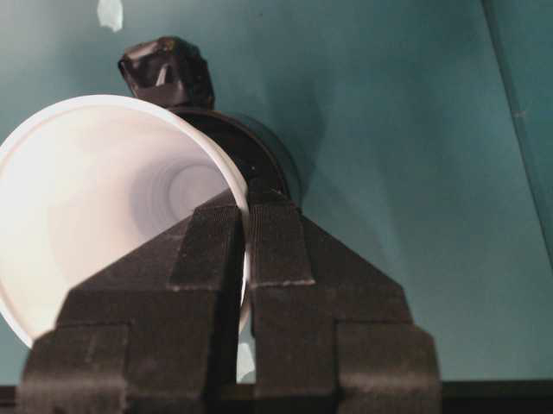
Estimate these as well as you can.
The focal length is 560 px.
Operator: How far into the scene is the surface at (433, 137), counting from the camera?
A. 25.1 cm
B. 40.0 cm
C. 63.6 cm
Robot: A
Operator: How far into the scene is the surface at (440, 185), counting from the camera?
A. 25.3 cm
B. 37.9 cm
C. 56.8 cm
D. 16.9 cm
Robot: A
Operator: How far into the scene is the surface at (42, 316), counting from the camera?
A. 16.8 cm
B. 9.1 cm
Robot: A
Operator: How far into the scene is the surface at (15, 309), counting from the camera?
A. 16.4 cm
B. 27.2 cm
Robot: A
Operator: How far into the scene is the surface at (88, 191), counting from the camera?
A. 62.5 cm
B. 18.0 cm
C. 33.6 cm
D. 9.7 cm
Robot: B
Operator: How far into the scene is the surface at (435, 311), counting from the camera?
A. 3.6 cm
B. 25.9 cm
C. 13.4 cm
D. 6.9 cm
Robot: B
